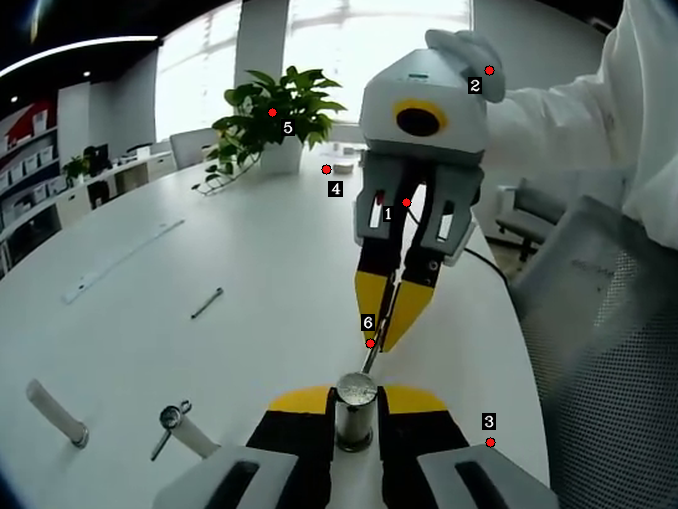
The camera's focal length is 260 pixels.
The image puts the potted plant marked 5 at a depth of 68.5 cm.
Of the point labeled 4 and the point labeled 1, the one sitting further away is the point labeled 4.
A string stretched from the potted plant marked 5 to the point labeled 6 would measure 74.9 cm.
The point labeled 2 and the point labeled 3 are 23.4 cm apart.
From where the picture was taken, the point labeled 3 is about 12.6 cm away.
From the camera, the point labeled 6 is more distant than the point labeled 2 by 5.7 cm.
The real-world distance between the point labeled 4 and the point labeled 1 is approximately 75.9 cm.
